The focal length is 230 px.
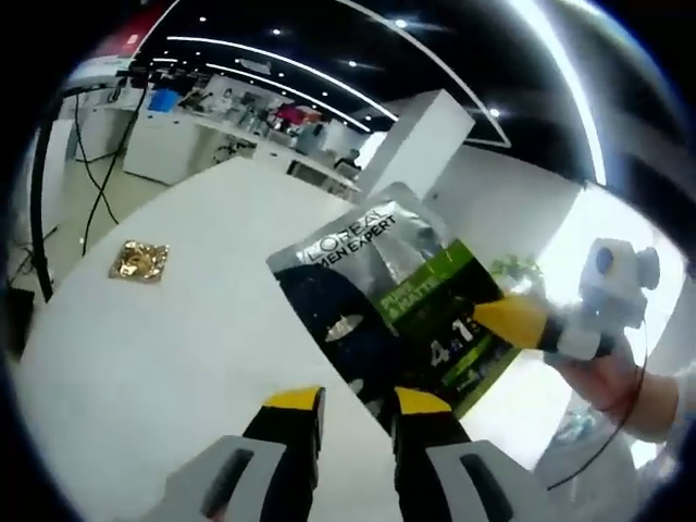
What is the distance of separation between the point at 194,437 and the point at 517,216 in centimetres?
301.8

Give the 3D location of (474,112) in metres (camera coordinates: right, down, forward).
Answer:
(1.599, -2.377, 2.231)

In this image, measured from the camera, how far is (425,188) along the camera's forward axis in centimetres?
276.4

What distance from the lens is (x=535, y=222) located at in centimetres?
197.9

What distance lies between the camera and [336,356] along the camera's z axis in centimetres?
13.1

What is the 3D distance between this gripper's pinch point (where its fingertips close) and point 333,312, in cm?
3.8

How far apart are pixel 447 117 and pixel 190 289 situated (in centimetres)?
318.0

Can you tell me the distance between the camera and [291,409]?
0.079 metres

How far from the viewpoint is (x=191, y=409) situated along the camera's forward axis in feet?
0.339

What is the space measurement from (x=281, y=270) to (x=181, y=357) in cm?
10.4

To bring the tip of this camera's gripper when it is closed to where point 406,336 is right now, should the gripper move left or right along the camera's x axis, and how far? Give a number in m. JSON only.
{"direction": "right", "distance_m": 0.030}

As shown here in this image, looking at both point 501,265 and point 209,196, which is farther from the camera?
point 501,265

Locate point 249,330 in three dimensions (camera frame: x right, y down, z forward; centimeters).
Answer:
(-9.9, 4.2, 19.0)

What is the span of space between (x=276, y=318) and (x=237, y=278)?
6.6 cm

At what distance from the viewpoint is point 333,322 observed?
5.35 inches

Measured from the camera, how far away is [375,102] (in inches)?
146.73

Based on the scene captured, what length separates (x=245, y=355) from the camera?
166mm

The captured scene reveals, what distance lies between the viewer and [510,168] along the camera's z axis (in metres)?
2.338

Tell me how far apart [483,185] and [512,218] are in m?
0.744

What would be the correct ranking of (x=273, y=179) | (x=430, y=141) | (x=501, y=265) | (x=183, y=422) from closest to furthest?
(x=183, y=422)
(x=273, y=179)
(x=501, y=265)
(x=430, y=141)

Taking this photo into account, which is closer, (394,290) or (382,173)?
(394,290)

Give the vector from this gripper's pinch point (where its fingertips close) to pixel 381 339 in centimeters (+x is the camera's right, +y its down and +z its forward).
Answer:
(1.5, -1.8, 0.9)

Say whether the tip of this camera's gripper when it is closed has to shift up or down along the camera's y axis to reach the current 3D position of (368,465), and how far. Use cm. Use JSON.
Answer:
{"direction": "down", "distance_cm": 9.0}

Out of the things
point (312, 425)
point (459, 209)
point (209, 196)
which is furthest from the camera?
point (459, 209)

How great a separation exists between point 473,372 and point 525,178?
10.448 ft

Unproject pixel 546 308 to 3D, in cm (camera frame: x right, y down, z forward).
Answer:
(12.1, 1.6, 11.2)
